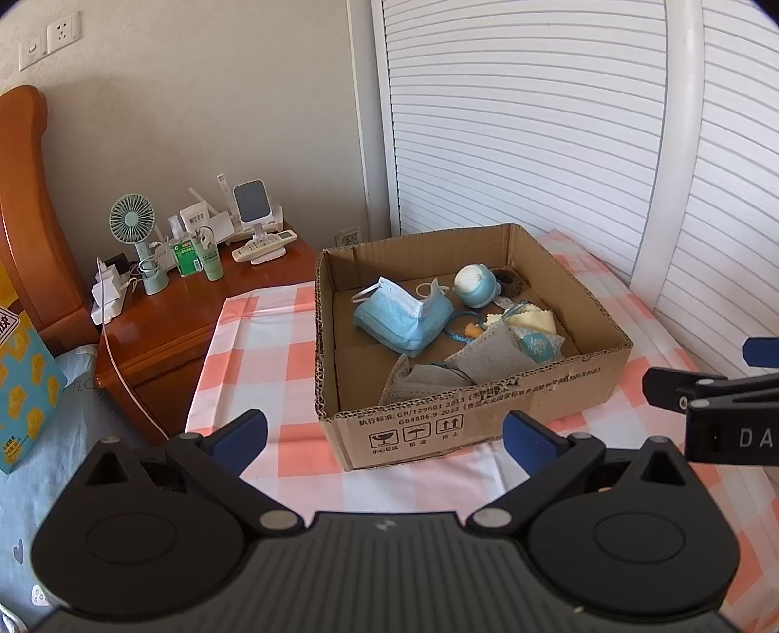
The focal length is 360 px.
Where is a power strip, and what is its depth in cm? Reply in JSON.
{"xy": [265, 243], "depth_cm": 67.0}
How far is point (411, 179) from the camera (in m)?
0.896
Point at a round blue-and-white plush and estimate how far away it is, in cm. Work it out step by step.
Position in the image: (474, 286)
Endpoints: (460, 270), (491, 301)
Size in the image = √((491 − 460)² + (301 − 270)²) = 44 px
Physical size ≈ 4.7 cm
Depth = focal length × physical size ÷ size in the image = 360 × 4.7 ÷ 44 = 38.5 cm
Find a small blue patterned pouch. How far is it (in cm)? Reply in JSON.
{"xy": [538, 346], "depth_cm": 30.5}
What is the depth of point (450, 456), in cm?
27.7
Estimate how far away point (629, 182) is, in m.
0.399
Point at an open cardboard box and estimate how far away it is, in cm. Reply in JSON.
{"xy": [467, 413], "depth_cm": 24.5}
